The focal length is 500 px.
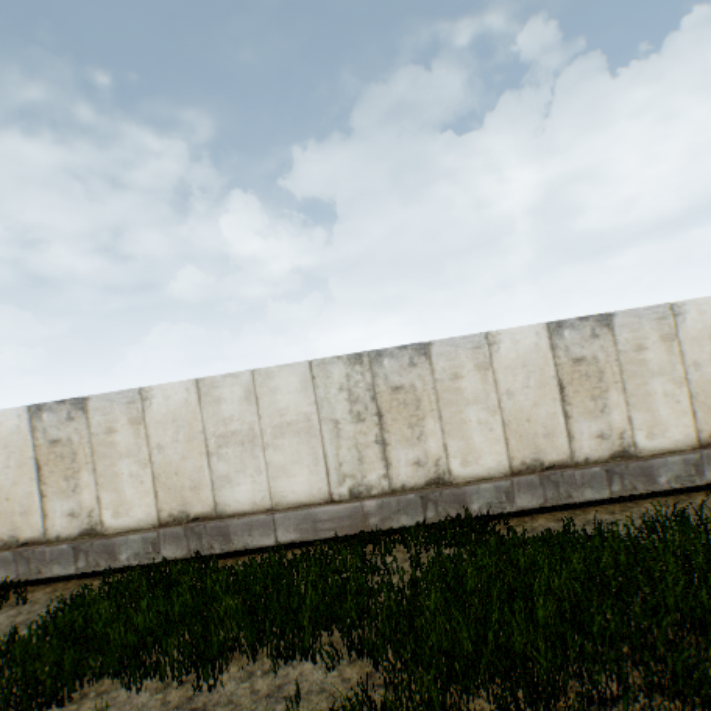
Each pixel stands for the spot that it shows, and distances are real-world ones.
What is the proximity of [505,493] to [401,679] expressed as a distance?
5.70 m

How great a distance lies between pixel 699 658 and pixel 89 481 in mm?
10505

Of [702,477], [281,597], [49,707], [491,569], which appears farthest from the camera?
[702,477]

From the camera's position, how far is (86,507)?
1033cm

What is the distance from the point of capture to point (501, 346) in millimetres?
10221

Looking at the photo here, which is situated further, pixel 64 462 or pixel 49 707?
pixel 64 462

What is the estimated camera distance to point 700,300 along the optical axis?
1014 centimetres

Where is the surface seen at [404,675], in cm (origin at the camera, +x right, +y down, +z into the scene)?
(52, 339, 520)

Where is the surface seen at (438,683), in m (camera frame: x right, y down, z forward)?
(0.84, 3.33, 4.99)

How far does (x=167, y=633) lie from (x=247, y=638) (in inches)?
61.1

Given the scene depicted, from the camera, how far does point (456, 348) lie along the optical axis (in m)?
10.3

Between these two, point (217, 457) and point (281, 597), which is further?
point (217, 457)

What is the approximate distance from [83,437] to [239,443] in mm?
3352

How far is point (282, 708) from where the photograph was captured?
195 inches

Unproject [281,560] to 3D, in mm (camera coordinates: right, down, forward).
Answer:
(-1334, 3704, 8860)

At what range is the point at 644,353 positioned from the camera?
10.1 m

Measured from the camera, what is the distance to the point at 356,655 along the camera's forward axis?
18.8 feet

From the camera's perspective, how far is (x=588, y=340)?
33.3 feet

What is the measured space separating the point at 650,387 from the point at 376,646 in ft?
25.1

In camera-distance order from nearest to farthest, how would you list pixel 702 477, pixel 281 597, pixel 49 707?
1. pixel 49 707
2. pixel 281 597
3. pixel 702 477

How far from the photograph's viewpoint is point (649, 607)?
18.3ft

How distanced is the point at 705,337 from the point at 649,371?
51.0 inches

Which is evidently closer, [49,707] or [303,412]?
[49,707]
